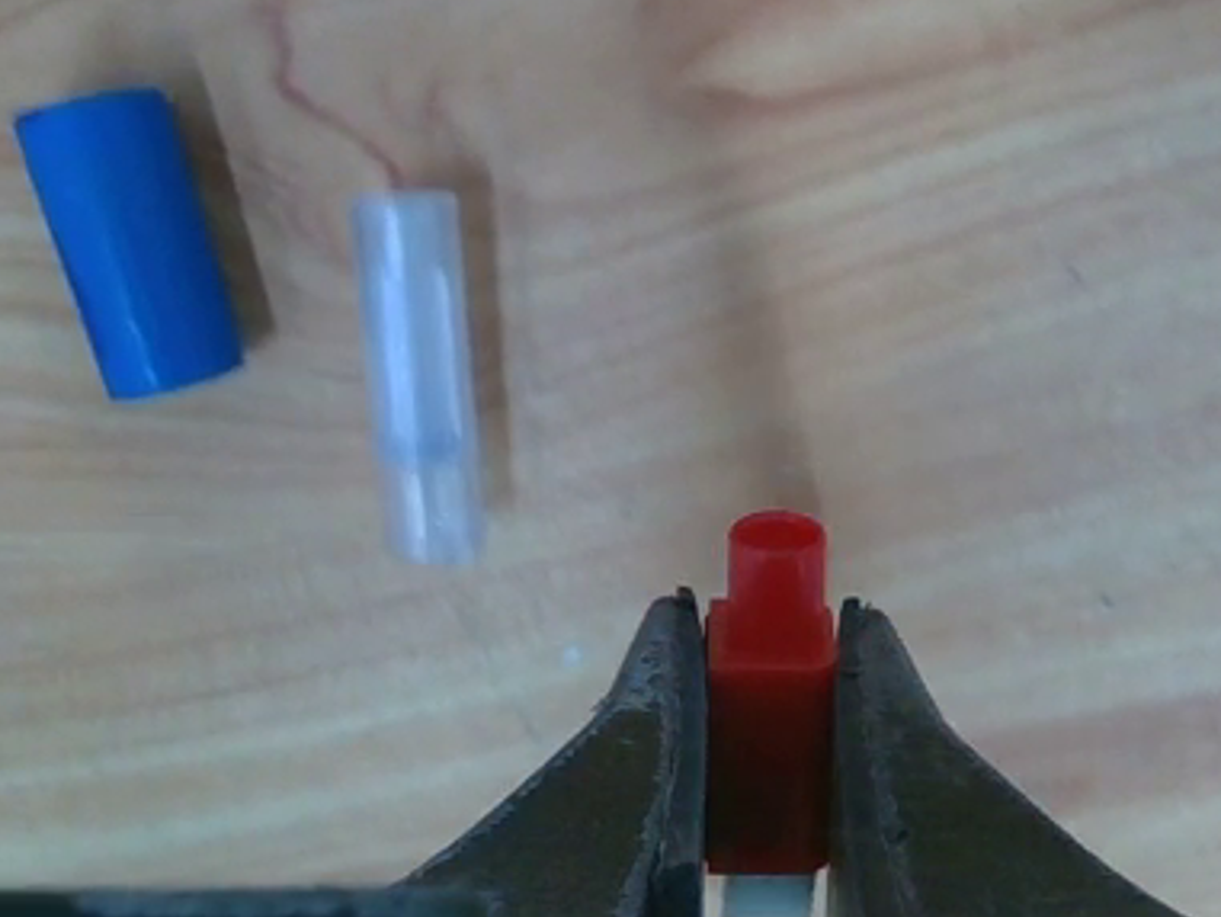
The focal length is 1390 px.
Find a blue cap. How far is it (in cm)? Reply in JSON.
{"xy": [104, 149], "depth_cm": 14.0}
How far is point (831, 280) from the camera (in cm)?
15.6
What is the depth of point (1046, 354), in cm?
15.8
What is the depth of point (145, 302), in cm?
14.4
